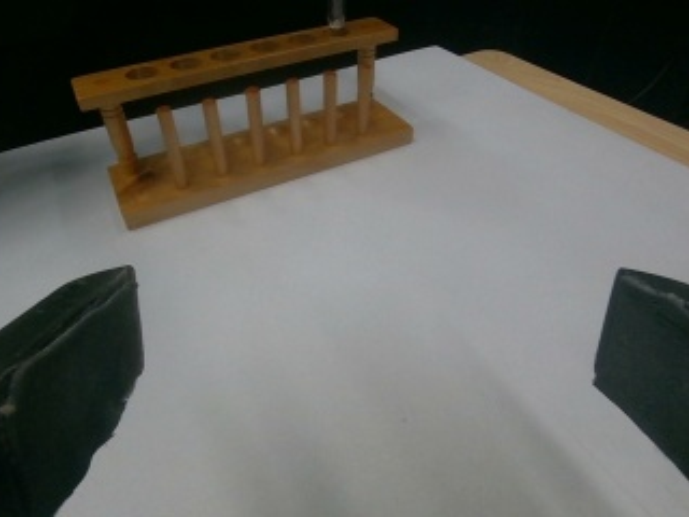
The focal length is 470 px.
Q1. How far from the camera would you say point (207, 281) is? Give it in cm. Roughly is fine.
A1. 29 cm

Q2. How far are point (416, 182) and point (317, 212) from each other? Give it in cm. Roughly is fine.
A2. 8 cm

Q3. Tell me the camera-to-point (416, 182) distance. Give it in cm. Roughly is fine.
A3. 36 cm

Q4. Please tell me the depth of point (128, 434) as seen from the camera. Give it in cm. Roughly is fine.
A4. 21 cm

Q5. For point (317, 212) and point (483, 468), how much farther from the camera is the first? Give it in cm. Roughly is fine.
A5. 13 cm

